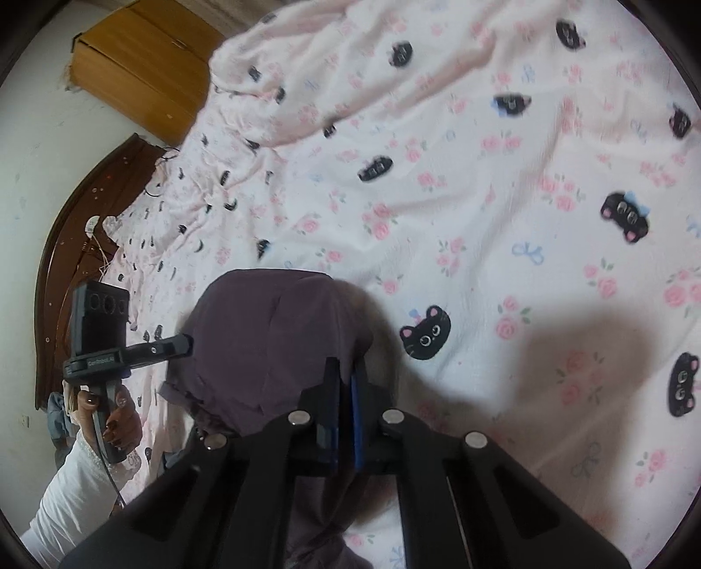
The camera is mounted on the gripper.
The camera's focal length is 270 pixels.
Out of the surface at <443, 408> and the surface at <190, 339>, which one is the farther away? Use a full sentence.
Checking the surface at <443, 408> against the surface at <190, 339>, the farther from the camera turns out to be the surface at <190, 339>.
Pick the nearer of the surface at <452, 167> and the surface at <246, 94>. Use a full sentence.
In this photo, of the surface at <452, 167> and the surface at <246, 94>, the one closer to the camera is the surface at <452, 167>.
Estimate how far from the lens the surface at <276, 142> is. Use a full sentence.
The surface at <276, 142> lies at roughly 34.5 centimeters from the camera.
